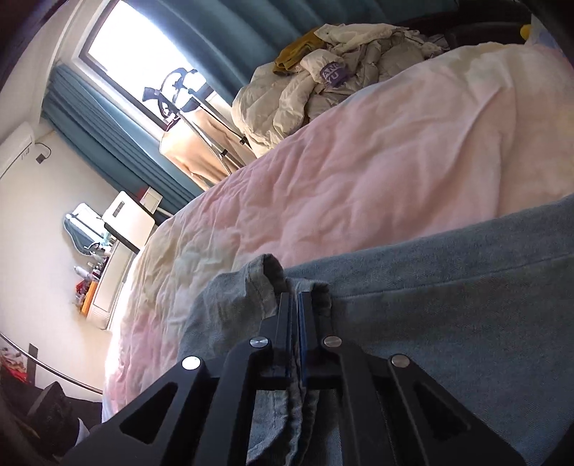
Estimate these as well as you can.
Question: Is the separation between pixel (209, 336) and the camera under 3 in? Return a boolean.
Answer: false

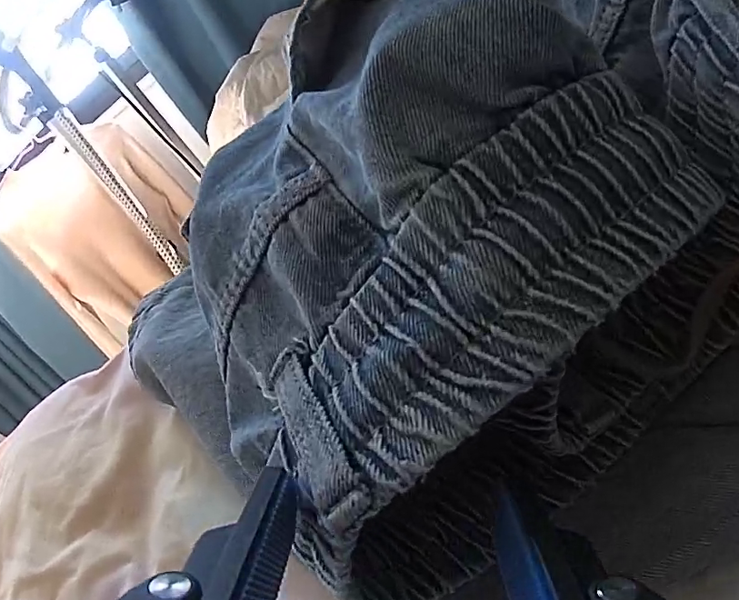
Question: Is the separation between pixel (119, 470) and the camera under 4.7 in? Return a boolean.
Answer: false

